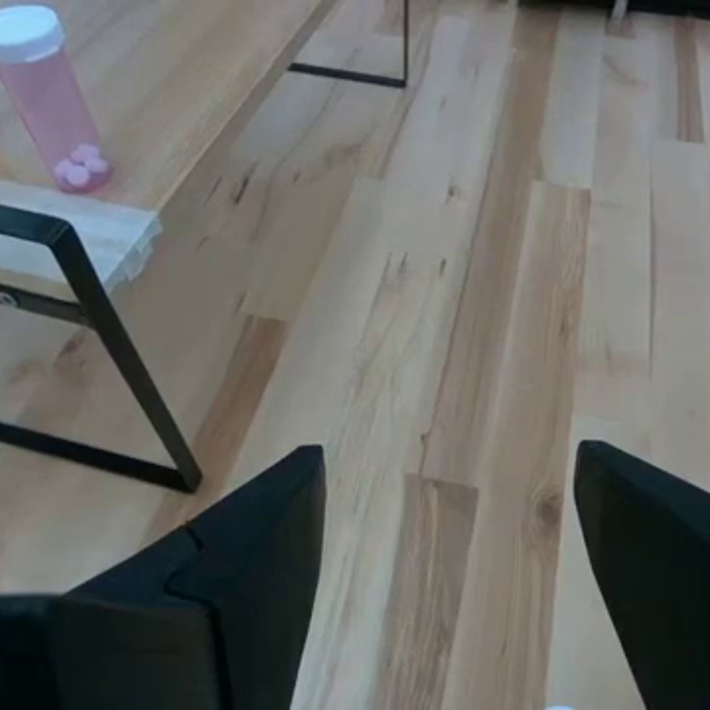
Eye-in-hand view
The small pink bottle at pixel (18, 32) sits two hundred seven millimetres from the gripper's fingertips.
